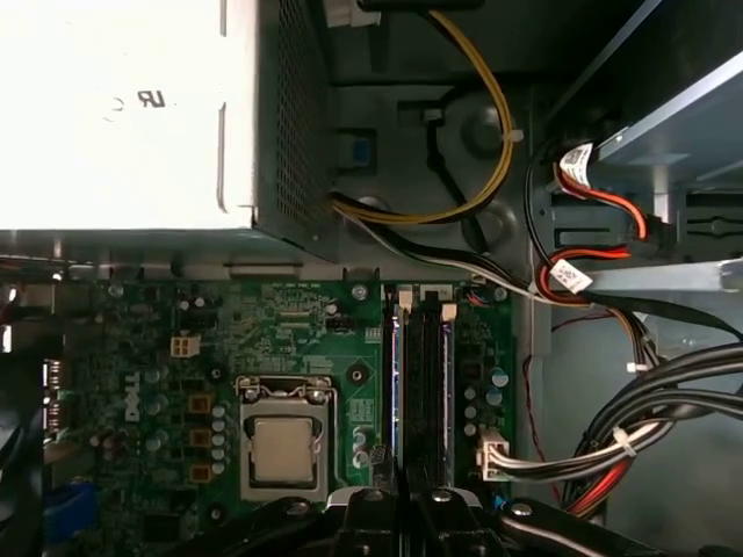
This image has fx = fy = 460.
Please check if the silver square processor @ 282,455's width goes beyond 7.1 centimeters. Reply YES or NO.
NO
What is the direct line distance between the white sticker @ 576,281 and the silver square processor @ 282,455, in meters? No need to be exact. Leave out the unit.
0.16
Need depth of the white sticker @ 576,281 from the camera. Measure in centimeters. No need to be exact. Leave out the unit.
17
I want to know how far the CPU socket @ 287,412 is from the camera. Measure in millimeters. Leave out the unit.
237
